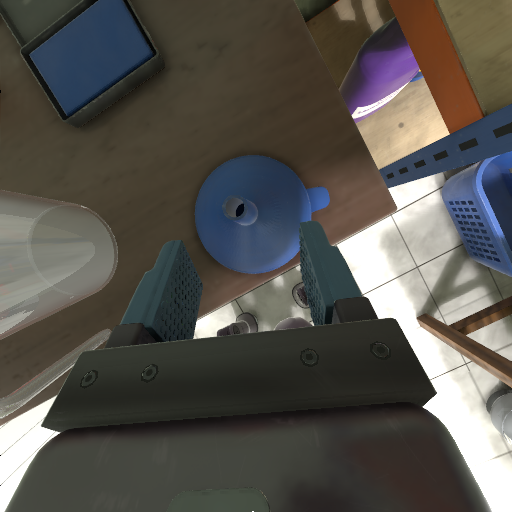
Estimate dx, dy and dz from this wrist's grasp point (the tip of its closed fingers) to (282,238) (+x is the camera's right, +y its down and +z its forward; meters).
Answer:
(0.028, -0.016, 0.065)

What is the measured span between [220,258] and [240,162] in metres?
0.09

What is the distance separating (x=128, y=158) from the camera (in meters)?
0.23

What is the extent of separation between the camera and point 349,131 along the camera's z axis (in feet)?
0.71

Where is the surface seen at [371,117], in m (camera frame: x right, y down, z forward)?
(0.304, -0.364, 0.601)

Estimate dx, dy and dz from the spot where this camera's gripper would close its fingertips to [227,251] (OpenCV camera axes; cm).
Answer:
(-2.0, -0.5, 7.4)

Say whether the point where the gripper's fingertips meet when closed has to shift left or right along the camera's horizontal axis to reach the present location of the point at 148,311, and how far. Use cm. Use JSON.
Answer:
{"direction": "left", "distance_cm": 3.6}

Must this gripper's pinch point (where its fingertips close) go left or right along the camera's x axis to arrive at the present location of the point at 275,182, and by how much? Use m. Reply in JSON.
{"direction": "right", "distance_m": 0.022}

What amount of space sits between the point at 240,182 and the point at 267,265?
0.08m

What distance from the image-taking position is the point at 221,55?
21.3 cm

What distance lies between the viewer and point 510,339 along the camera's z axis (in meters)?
1.19

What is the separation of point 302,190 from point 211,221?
0.09m

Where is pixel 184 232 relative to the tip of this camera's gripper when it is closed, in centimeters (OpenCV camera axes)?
(-6.9, -2.5, 10.6)

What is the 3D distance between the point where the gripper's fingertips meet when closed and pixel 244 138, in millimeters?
146

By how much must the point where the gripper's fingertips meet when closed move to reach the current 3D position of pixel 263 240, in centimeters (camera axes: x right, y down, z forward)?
(1.2, -1.3, 5.1)

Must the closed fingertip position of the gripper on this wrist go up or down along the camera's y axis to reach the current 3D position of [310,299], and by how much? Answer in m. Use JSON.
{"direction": "down", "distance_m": 0.021}

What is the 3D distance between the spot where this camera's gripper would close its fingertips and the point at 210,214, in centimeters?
8.1

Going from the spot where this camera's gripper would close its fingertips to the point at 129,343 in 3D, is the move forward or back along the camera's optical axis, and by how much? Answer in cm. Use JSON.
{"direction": "back", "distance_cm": 5.5}

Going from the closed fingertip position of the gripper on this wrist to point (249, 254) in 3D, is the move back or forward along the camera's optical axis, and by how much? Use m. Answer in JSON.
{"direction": "forward", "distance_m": 0.067}

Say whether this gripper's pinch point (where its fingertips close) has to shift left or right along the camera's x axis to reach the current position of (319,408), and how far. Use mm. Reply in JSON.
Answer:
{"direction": "right", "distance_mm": 21}
